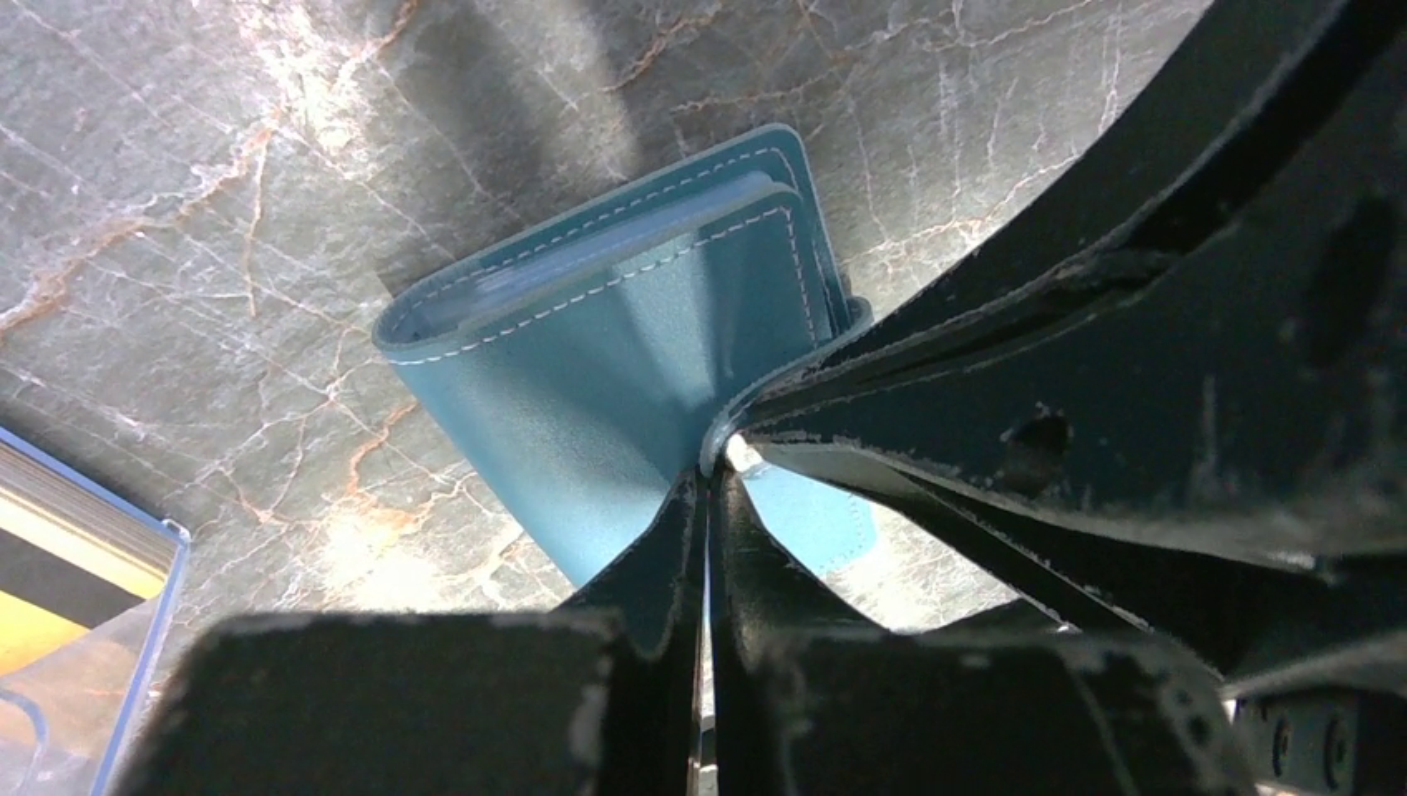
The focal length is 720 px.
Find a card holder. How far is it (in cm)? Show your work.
Pixel: (578, 347)
Opposite edges: (468, 458), (811, 180)
Span in the image = sqrt((811 - 468)**2 + (458 - 180)**2) = 442 px
Real span ~ 7.9 cm
Depth = focal length * real span / span in the image = 720 * 7.9 / 442 = 12.9 cm
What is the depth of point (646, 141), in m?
0.12
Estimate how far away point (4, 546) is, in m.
0.12
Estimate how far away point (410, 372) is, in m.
0.12
